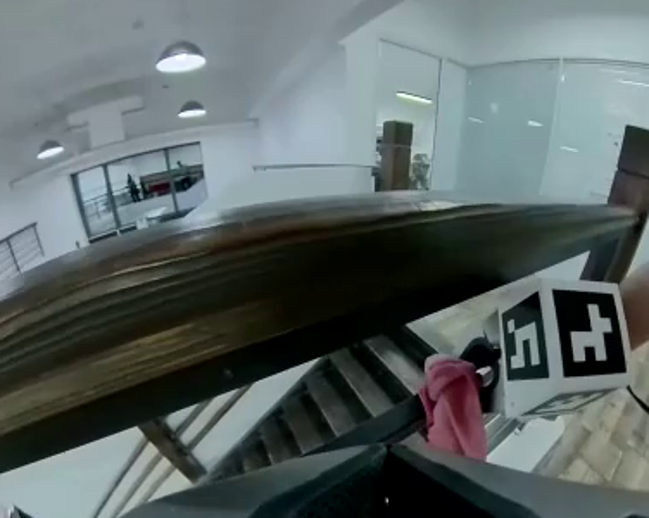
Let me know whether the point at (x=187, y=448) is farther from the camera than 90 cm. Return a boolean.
true

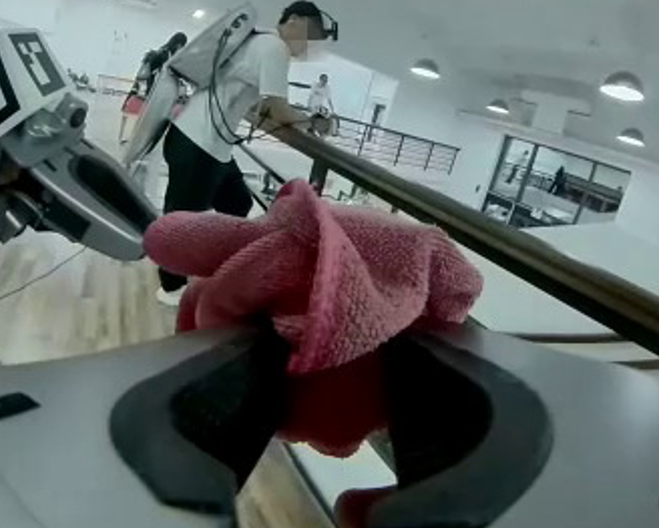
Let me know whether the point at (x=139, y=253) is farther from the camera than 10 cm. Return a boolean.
true

